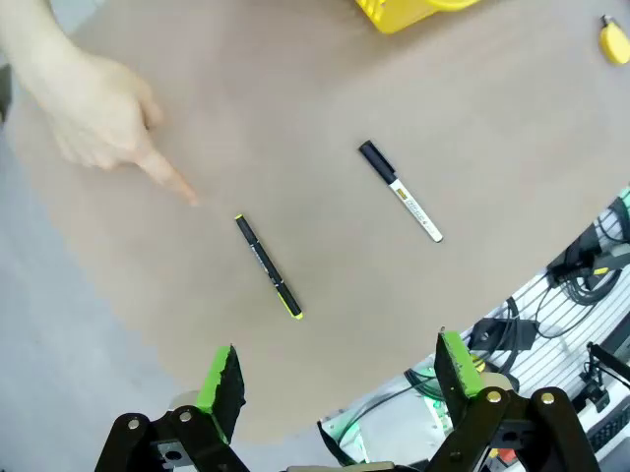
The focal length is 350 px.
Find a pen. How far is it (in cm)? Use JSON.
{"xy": [268, 266], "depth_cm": 38.1}
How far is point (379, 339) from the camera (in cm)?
42.3
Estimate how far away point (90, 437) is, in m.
1.371
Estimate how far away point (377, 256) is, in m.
0.396
